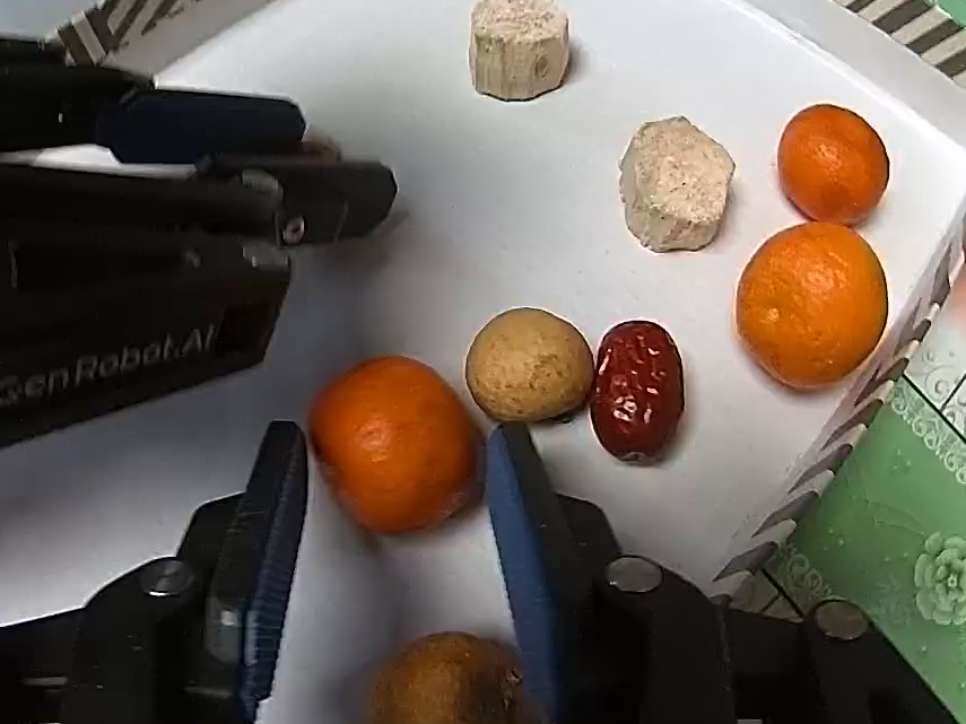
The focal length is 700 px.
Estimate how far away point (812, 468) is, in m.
0.104
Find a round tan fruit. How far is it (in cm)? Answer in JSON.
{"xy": [529, 367], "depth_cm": 12.7}
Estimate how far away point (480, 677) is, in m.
0.098
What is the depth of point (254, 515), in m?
0.093
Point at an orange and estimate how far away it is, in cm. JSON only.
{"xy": [393, 444], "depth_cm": 11.6}
